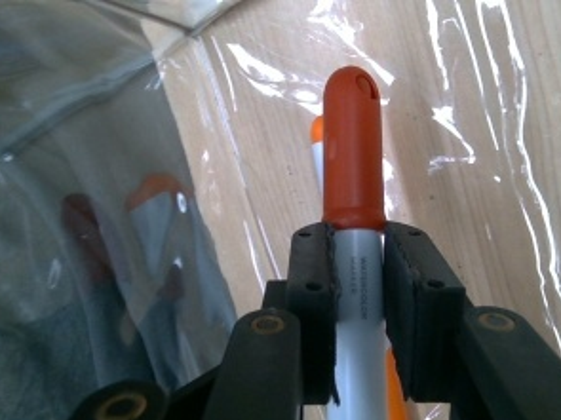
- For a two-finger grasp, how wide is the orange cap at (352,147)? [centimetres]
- About 1.7 centimetres across.
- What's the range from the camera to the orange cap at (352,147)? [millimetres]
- I'd say 119 millimetres.
